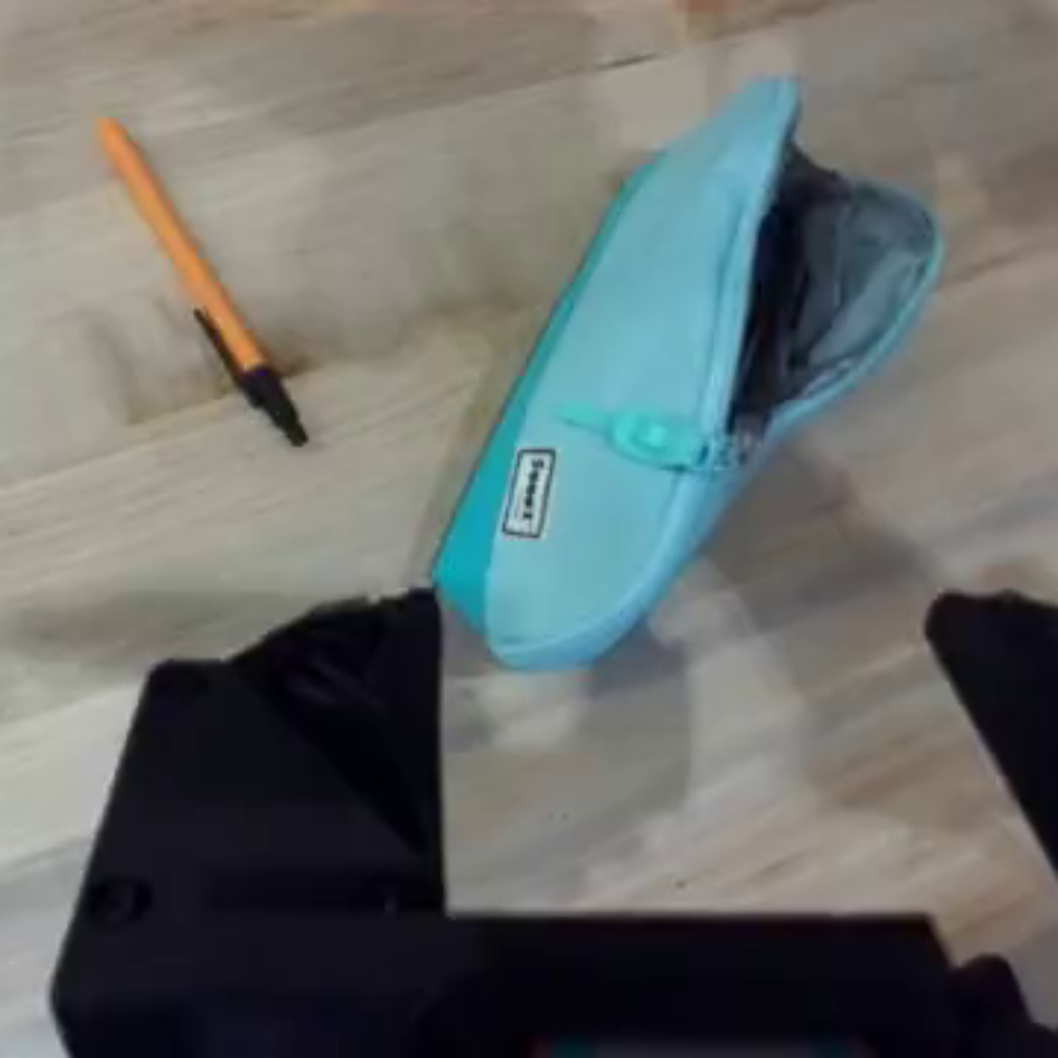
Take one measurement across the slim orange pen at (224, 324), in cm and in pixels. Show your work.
Real size ≈ 14.3 cm
Edges: (103, 122), (297, 444)
Size in pixels = √((297 − 103)² + (444 − 122)²) = 376 px
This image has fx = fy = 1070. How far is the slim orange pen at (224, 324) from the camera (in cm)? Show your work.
Depth = focal length × real size ÷ size in pixels = 1070 × 14.3 ÷ 376 = 40.7 cm
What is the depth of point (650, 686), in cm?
43.3
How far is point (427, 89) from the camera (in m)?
0.443
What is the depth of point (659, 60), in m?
0.466
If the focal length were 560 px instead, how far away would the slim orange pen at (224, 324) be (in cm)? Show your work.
Depth = focal length × real size ÷ size in pixels = 560 × 14.3 ÷ 376 = 21.3 cm
